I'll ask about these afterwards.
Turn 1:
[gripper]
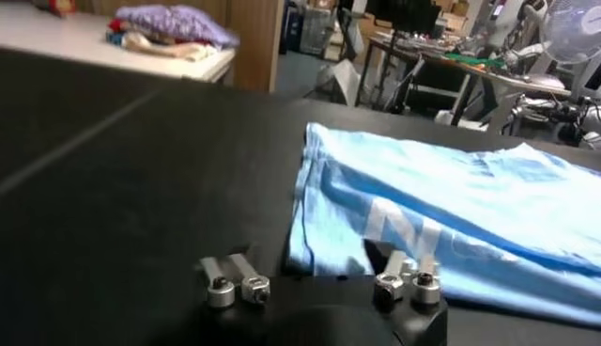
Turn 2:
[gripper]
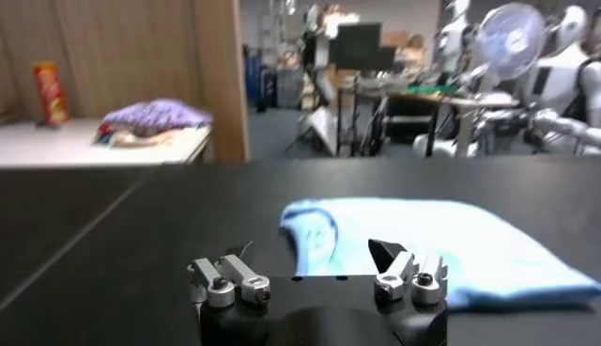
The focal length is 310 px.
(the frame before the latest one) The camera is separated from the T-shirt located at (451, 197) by 336 mm.
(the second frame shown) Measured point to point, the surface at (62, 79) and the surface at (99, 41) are 209 mm apart.
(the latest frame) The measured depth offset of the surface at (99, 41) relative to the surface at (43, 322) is 909 mm.
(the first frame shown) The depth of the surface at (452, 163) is 436 mm.
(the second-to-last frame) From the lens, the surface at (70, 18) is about 905 mm away.
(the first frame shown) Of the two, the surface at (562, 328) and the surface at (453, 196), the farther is the surface at (453, 196).
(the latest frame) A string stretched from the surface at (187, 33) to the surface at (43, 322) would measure 1216 mm.
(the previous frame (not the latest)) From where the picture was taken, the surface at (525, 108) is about 1853 mm away.
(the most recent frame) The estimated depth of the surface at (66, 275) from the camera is 361 mm.
